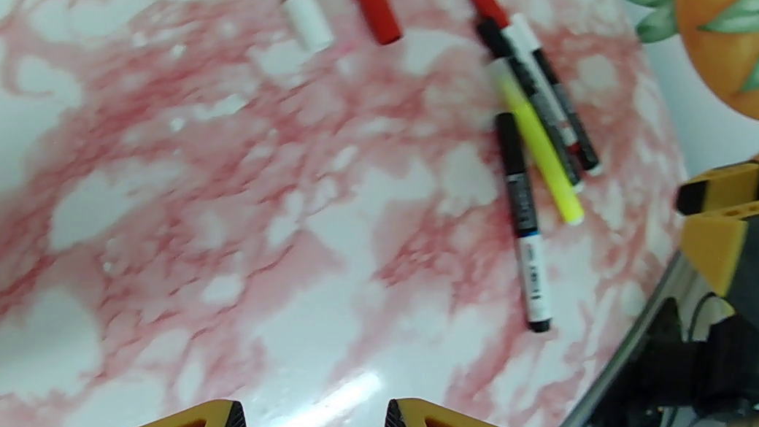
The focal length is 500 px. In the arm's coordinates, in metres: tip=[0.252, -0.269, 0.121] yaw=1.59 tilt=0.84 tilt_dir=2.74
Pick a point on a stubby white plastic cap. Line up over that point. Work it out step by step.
Stubby white plastic cap: at (307, 20)
Spot straight below the gripper: (173, 355)
Error right in the picture ≈ 0.055 m
Error up in the picture ≈ 0.164 m
Picture right, in the arm's axes = (cos(yaw), sin(yaw)) = (cos(1.59), sin(1.59)) = (-0.019, 1.000)
Picture up, in the arm's axes = (-sin(yaw), cos(yaw)) = (-1.000, -0.019)
Move = error right × picture right + error up × picture up = 0.055 × (-0.019, 1.000) + 0.164 × (-1.000, -0.019) = (-0.165, 0.052) m
Target = tip + move = (0.252, -0.269) + (-0.165, 0.052) = (0.087, -0.217) m
Length of the move = √((-0.165)² + 0.052²) = 0.173 m
Already lined up (within 0.02 m)? 0.173 ≥ 0.02, so no
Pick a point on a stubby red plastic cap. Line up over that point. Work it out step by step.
Stubby red plastic cap: at (379, 12)
Spot straight below the gripper: (173, 355)
Error right in the picture ≈ 0.102 m
Error up in the picture ≈ 0.183 m
Picture right, in the arm's axes = (cos(yaw), sin(yaw)) = (cos(1.59), sin(1.59)) = (-0.019, 1.000)
Picture up, in the arm's axes = (-sin(yaw), cos(yaw)) = (-1.000, -0.019)
Move = error right × picture right + error up × picture up = 0.102 × (-0.019, 1.000) + 0.183 × (-1.000, -0.019) = (-0.185, 0.099) m
Target = tip + move = (0.252, -0.269) + (-0.185, 0.099) = (0.067, -0.170) m
Length of the move = √((-0.185)² + 0.099²) = 0.210 m
Already lined up (within 0.02 m)? 0.210 ≥ 0.02, so no
